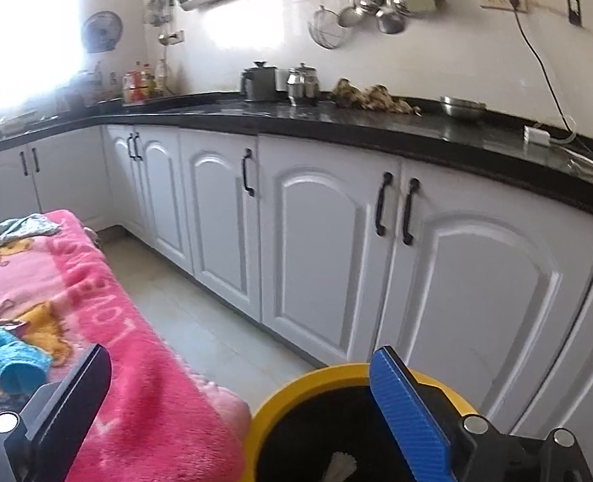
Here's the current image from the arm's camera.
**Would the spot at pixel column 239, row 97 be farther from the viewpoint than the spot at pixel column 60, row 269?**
yes

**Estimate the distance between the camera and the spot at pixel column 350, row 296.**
82.0 cm

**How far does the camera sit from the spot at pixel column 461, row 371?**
64.9 cm

